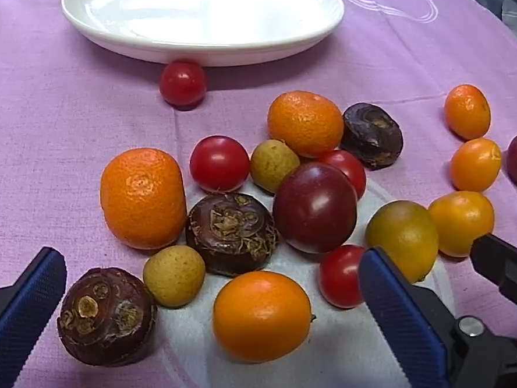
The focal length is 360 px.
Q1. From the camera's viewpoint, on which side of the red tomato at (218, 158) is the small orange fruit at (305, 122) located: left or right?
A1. right

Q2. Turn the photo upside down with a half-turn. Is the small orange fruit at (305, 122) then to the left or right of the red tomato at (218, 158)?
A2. left

